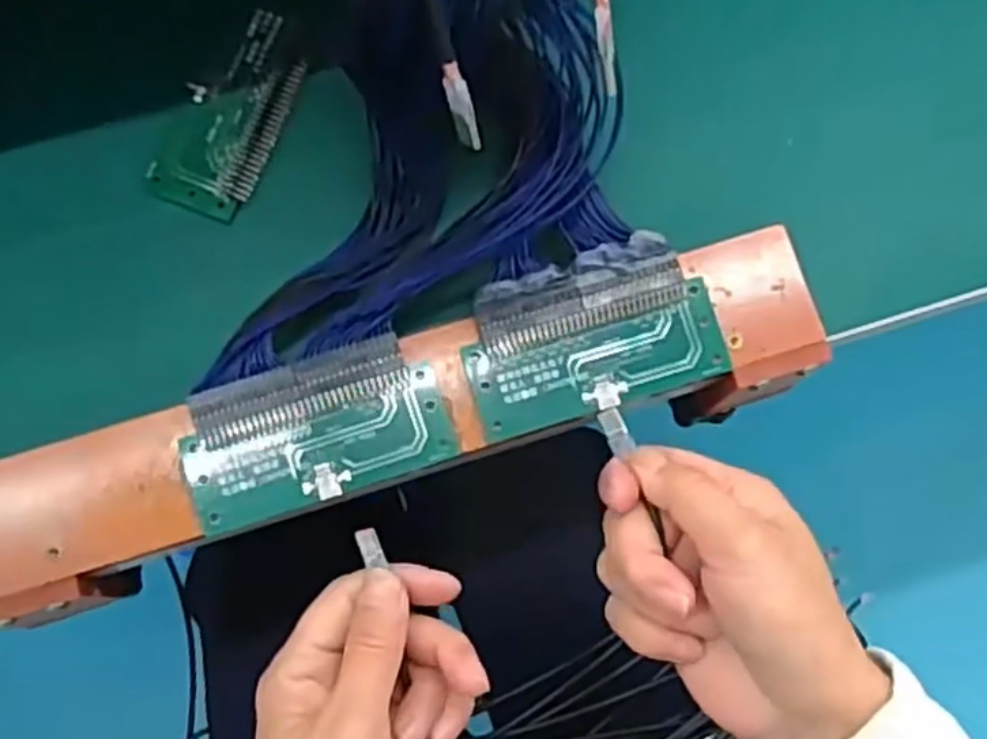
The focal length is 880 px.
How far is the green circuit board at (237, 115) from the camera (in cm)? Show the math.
Opposite edges: (279, 13), (186, 208)
True size ≈ 8.6 cm
Size in pixels = √((279 - 186)² + (208 - 13)²) = 216 px
Depth = focal length · true size / size in pixels = 880 · 8.6 / 216 = 35.0 cm
